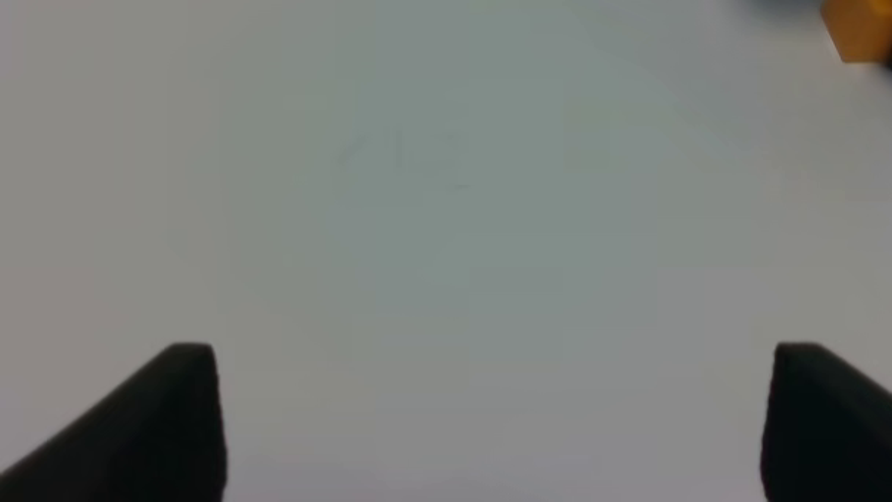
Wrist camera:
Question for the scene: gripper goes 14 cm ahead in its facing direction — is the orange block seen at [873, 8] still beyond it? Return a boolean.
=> true
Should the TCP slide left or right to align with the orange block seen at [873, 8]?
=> right
